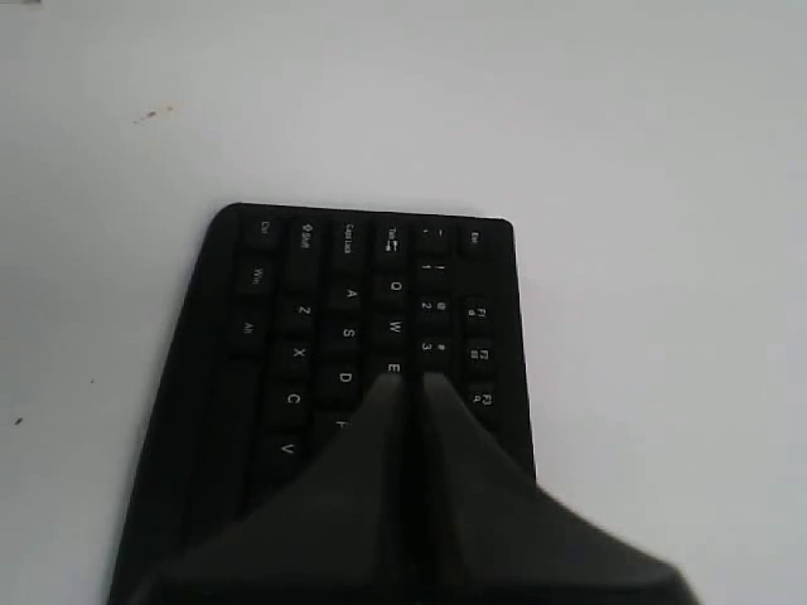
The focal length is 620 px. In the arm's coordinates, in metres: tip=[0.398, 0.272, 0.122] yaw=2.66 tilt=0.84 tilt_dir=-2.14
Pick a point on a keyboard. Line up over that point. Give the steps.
Keyboard: pixel (309, 301)
Spot straight below the gripper: (366, 524)
Error right in the picture ≈ -0.028 m
Error up in the picture ≈ 0.084 m
Picture right, in the arm's axes = (cos(yaw), sin(yaw)) = (cos(2.66), sin(2.66)) = (-0.886, 0.463)
Picture up, in the arm's axes = (-sin(yaw), cos(yaw)) = (-0.463, -0.886)
Move = error right * picture right + error up * picture up = -0.028 * (-0.886, 0.463) + 0.084 * (-0.463, -0.886) = (-0.014, -0.087) m
New position = tip + move = (0.398, 0.272) + (-0.014, -0.087) = (0.384, 0.185) m
Distance to move = sqrt((-0.014)^2 + (-0.087)^2) = 0.088 m
Lined up before moving (within 0.02 m)? 0.088 >= 0.02, so no
